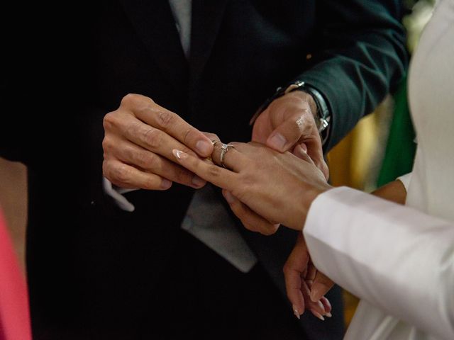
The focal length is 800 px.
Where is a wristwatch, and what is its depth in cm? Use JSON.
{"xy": [318, 101], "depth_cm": 80.9}
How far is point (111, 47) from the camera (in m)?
0.798
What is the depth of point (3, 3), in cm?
78.1
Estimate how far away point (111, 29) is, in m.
0.792
